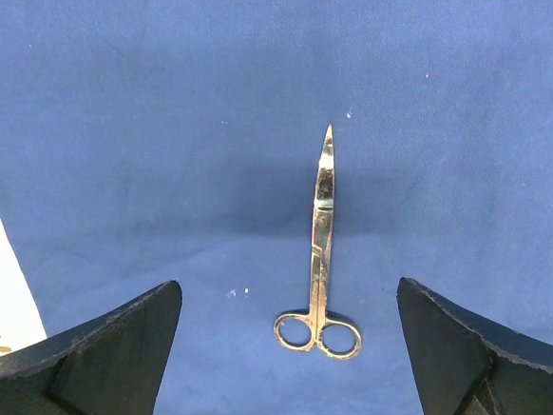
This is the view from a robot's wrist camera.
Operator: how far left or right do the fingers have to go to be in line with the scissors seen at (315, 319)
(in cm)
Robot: The TCP must translate sideways to align with the scissors seen at (315, 319), by 1.2 centimeters to the right.
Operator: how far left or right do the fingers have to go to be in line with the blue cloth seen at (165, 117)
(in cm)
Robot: The TCP must translate sideways to align with the blue cloth seen at (165, 117), by 6.1 centimeters to the left.
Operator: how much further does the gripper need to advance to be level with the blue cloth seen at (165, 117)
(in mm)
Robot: In the gripper's forward direction, the gap from the tips to the blue cloth seen at (165, 117) measures 76 millimeters.
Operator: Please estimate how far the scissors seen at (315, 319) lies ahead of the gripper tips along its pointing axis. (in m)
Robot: Counting only the direction the gripper points, the scissors seen at (315, 319) is ahead of the jaw tips by 0.023 meters.
